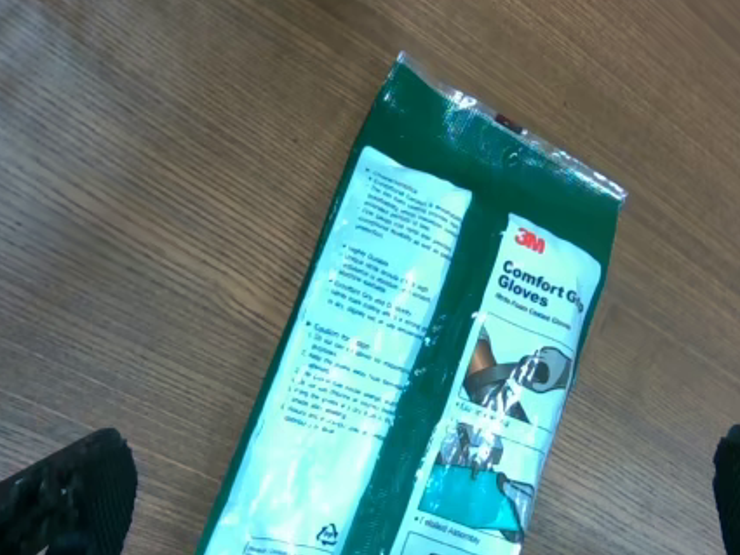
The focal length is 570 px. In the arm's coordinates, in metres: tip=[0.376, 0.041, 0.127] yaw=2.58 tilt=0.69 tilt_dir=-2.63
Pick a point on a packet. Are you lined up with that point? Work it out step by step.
Packet: at (385, 467)
Spot straight below the gripper: (298, 391)
Gap right in the image: about 0.034 m
Gap up in the image: about -0.029 m
Image right, in the arm's axes = (cos(yaw), sin(yaw)) = (cos(2.58), sin(2.58)) = (-0.846, 0.533)
Image up, in the arm's axes = (-sin(yaw), cos(yaw)) = (-0.533, -0.846)
Move = gap right * image right + gap up * image up = 0.034 * (-0.846, 0.533) + (-0.029) * (-0.533, -0.846) = (-0.013, 0.043) m
Target = tip + move = (0.376, 0.041) + (-0.013, 0.043) = (0.363, 0.084) m
Distance to move = sqrt((-0.013)^2 + 0.043^2) = 0.045 m
Lined up (within 0.02 m)? 0.045 >= 0.02, so no
